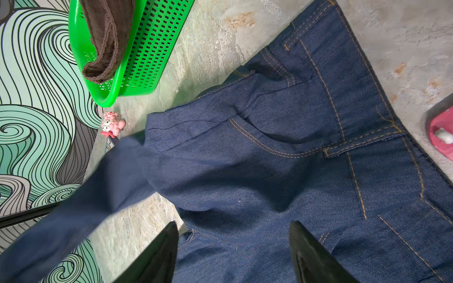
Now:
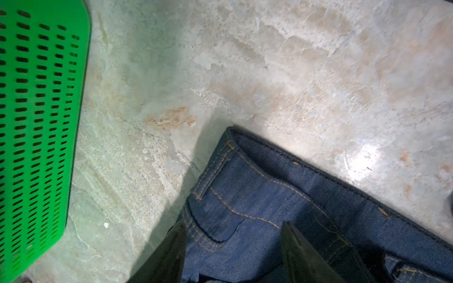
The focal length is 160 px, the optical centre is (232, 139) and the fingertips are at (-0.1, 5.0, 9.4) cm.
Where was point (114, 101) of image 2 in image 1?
[211, 4]
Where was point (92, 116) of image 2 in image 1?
[195, 14]
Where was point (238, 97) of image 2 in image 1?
[289, 7]
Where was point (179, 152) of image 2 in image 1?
[237, 45]
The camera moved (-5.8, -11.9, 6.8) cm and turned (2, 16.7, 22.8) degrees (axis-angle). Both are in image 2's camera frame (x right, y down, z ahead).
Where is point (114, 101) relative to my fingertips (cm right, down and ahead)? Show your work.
Same point in image 1: (211, 4)
Lens distortion: small, but non-square pixels can throw off triangulation
Depth ≈ 17.2 cm
Right of the camera ≈ -12.8 cm
Down from the camera ≈ -3.9 cm
Offset = (right, down, depth) − fingertips = (-12.8, -3.9, 17.2) − (-0.1, 5.0, 9.4) = (-12.7, -8.9, 7.8) cm
Between the fingers? no
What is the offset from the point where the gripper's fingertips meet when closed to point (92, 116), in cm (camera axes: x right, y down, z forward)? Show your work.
Same point in image 1: (195, 14)
Lens distortion: small, but non-square pixels can throw off triangulation
Depth ≈ 18.2 cm
Right of the camera ≈ -16.1 cm
Down from the camera ≈ -2.5 cm
Offset = (right, down, depth) − fingertips = (-16.1, -2.5, 18.2) − (-0.1, 5.0, 9.4) = (-16.0, -7.5, 8.8) cm
Between the fingers? no
